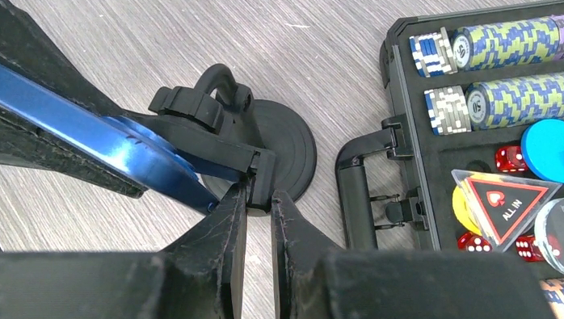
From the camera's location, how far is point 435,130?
28.2 centimetres

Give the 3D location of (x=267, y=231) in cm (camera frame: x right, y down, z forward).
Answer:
(-1.4, 6.7, 32.5)

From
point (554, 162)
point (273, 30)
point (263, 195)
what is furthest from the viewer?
point (273, 30)

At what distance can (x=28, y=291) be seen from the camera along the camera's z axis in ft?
0.102

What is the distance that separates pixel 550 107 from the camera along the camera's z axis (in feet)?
0.898

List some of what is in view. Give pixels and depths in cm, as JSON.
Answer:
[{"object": "black phone stand", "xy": [288, 144], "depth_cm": 33.3}, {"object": "tabletop", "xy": [124, 27], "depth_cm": 37.8}]

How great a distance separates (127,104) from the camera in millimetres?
357

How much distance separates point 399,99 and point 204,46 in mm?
208

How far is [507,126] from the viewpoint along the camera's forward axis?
0.285 m

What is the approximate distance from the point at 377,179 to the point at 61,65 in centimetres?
28.6

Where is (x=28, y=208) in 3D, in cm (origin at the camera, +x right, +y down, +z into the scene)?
(-25.4, 5.0, 33.6)

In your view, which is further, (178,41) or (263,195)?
(178,41)

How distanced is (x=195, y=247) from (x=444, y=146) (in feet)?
0.833

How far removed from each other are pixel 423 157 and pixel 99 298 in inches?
11.13

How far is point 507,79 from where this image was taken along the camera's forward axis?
0.945 ft

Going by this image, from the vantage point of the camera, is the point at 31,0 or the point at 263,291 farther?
the point at 31,0

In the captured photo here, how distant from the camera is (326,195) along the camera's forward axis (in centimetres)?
33.0

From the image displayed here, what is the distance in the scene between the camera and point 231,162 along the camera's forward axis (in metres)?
0.126
